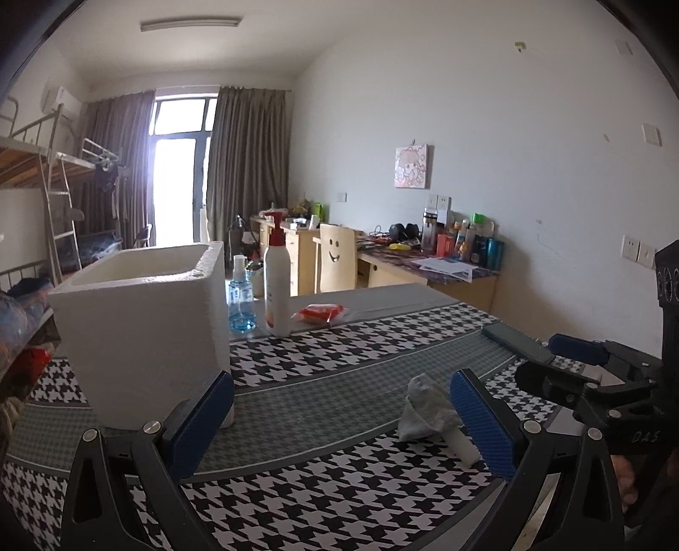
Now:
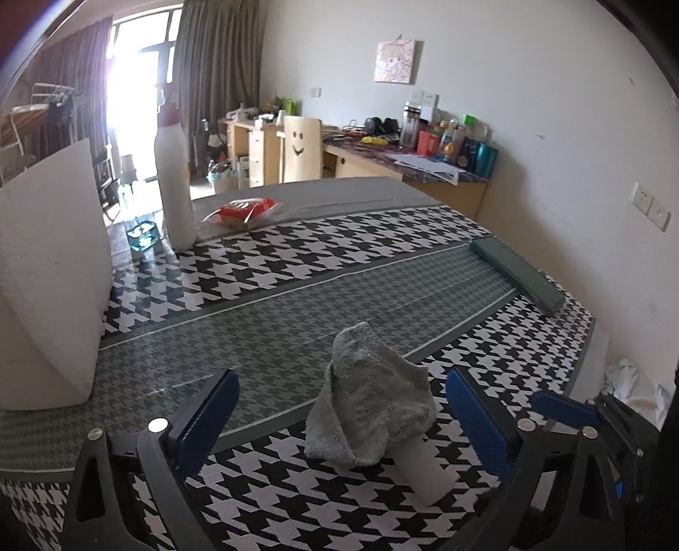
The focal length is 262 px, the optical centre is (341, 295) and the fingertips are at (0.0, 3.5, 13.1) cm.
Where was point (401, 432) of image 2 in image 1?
[449, 421]
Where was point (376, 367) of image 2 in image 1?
[433, 393]
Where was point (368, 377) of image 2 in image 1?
[430, 397]
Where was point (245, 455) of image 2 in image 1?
[362, 448]
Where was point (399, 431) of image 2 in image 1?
[448, 420]
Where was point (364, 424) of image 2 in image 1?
[430, 418]
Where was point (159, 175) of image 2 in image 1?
[272, 283]
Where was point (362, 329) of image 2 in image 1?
[423, 376]
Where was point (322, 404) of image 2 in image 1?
[408, 411]
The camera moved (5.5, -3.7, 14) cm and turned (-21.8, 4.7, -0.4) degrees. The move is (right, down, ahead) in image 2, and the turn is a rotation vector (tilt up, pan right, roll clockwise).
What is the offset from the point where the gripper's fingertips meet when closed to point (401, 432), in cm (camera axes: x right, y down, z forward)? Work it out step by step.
In image 1: (449, 421)
Lens distortion: too large to triangulate
Depth ≈ 11.7 cm
Right of the camera ≈ 3.0 cm
Down from the camera ≈ 7.0 cm
From the fingertips = (right, down, depth) - fingertips = (3.0, 7.0, 11.7) - (0.0, 3.5, 13.1) = (3.0, 3.5, -1.4) cm
If I closed now, would that point be between the fingertips? no
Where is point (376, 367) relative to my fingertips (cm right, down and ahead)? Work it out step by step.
In image 1: (433, 393)
Lens distortion: too large to triangulate
Depth ≈ 13.7 cm
Right of the camera ≈ 1.9 cm
Down from the camera ≈ 3.9 cm
From the fingertips = (right, down, depth) - fingertips = (1.9, 3.9, 13.7) - (0.0, 3.5, 13.1) = (1.9, 0.4, 0.6) cm
If I closed now, would that point be between the fingertips? yes
